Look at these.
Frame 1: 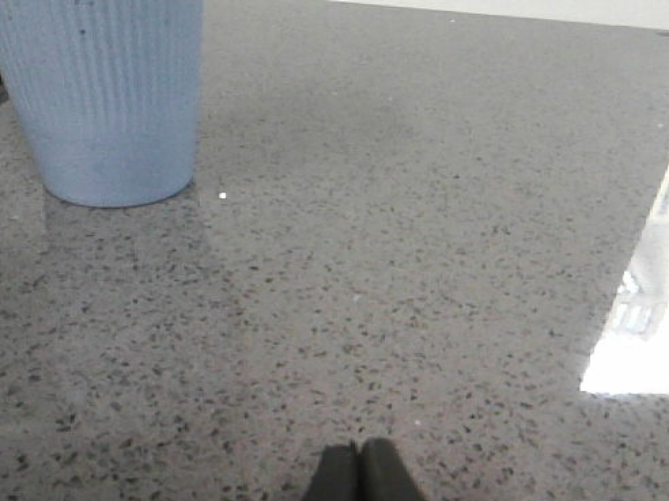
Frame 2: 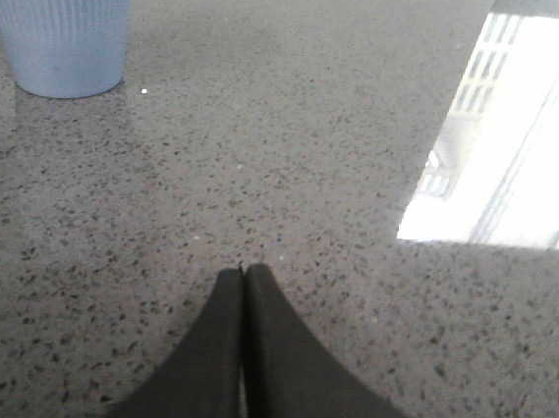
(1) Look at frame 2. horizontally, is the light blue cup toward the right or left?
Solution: left
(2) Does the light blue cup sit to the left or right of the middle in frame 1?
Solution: left
